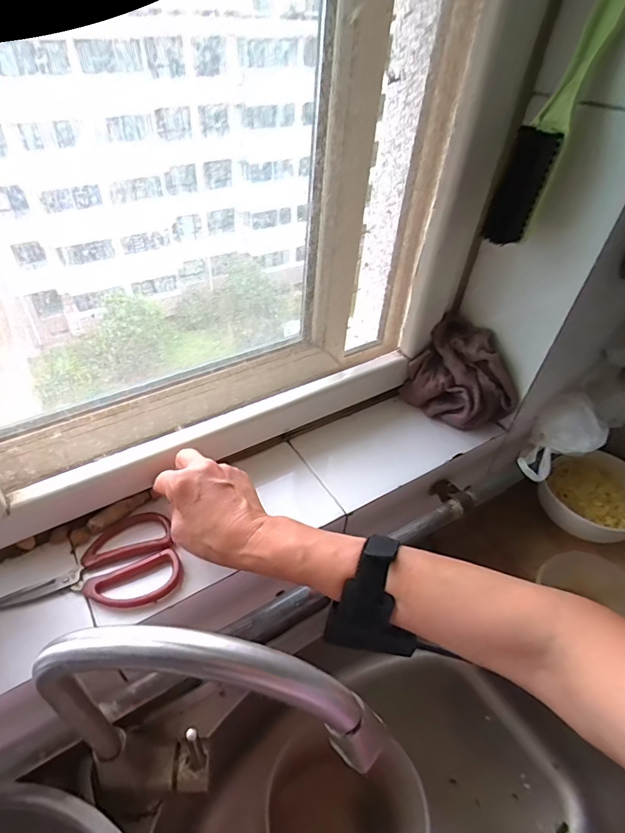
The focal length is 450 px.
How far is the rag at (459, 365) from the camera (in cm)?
53.9
